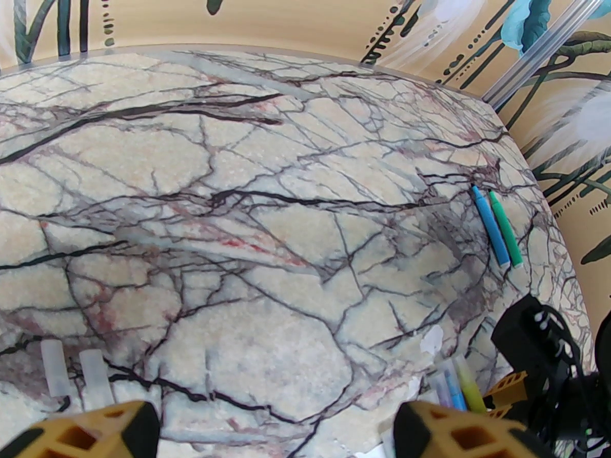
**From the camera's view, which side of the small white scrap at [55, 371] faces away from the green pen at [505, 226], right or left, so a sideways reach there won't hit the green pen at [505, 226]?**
left

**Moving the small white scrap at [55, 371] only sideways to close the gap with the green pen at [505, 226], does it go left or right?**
right

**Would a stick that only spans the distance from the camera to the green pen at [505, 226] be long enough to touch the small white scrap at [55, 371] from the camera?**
yes

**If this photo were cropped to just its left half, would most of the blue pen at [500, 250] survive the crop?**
no

